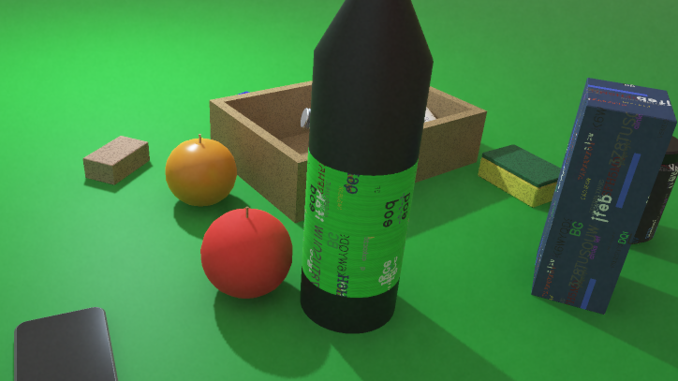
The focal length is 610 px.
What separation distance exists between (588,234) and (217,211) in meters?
0.381

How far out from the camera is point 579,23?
159.9 cm

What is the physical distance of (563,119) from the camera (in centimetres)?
99.8

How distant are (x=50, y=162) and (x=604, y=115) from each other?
62.8 centimetres

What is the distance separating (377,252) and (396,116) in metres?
0.117

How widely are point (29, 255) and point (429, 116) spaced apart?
0.483 meters

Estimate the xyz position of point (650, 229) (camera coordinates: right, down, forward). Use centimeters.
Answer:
(33.8, 4.3, 67.1)

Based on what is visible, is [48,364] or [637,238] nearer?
[48,364]

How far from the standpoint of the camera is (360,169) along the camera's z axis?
1.457 feet

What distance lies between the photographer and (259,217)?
532 millimetres

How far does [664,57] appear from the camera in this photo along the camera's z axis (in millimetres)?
1368

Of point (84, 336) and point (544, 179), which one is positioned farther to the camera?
point (544, 179)

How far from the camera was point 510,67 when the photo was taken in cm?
122.3

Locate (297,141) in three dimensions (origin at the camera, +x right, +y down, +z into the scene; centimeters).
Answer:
(-5.8, -6.8, 84.3)

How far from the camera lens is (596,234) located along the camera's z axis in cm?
54.0

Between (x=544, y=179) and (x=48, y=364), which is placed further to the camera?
(x=544, y=179)

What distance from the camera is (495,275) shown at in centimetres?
61.2
